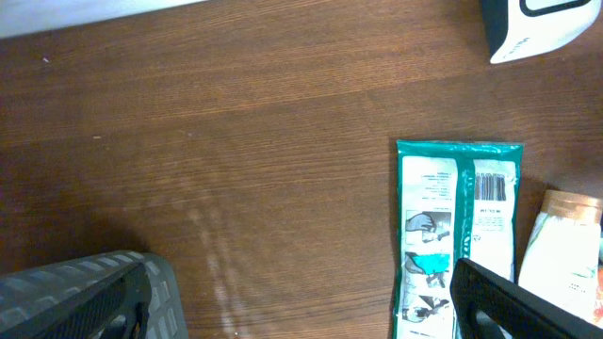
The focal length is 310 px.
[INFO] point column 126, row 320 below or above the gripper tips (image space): below
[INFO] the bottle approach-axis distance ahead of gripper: 0.168 m
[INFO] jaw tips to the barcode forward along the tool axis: 0.233 m
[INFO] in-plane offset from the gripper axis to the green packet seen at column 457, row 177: right 0.176 m, then down 0.087 m
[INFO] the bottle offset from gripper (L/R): right 0.270 m
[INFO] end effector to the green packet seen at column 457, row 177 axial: 0.236 m
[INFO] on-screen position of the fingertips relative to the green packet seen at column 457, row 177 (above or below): below
